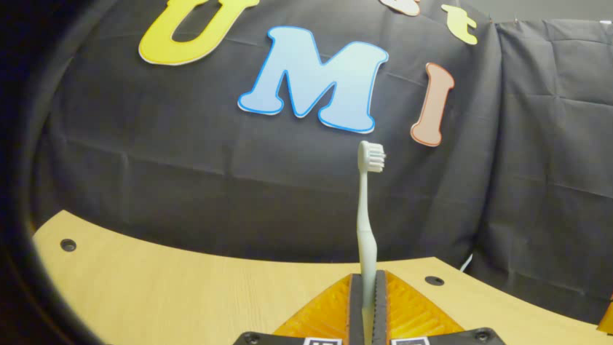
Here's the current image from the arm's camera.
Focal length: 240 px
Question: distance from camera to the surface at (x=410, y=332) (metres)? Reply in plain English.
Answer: It's roughly 0.061 m from the lens.

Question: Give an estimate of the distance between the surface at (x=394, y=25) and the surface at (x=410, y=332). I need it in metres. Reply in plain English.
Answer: Estimated: 1.025 m.

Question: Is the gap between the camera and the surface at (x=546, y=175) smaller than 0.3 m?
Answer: No.

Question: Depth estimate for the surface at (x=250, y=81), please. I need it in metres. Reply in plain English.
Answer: Maybe 0.630 m.

